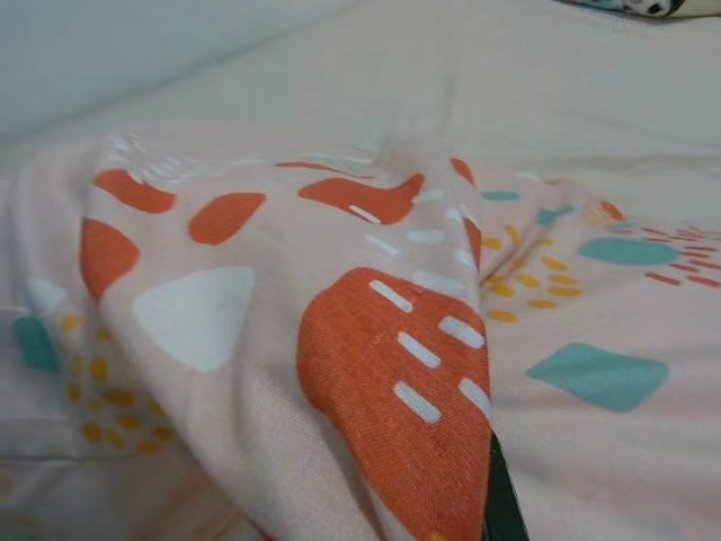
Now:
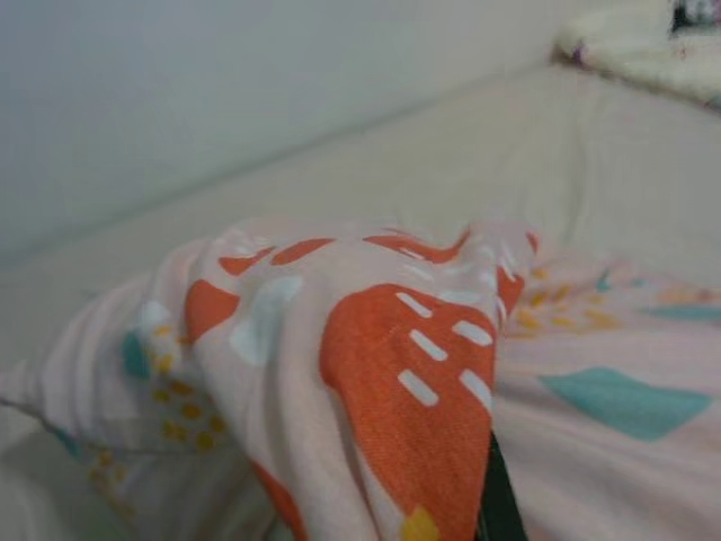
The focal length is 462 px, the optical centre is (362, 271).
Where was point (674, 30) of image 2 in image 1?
out of view
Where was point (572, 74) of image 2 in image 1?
out of view
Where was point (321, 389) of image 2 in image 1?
moved
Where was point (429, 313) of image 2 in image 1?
moved
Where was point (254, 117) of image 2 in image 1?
[50, 45]
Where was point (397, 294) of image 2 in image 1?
moved
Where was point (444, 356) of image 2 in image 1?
moved
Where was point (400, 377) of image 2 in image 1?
moved
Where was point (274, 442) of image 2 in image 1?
moved
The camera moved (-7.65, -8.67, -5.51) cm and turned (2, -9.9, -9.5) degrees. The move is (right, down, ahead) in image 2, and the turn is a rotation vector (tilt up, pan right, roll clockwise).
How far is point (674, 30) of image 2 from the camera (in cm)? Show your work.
Same point in image 1: out of view, so can't triangulate
Estimated depth ≈ 96.1 cm
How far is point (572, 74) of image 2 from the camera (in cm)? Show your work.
Same point in image 1: out of view, so can't triangulate
Estimated depth ≈ 98.1 cm
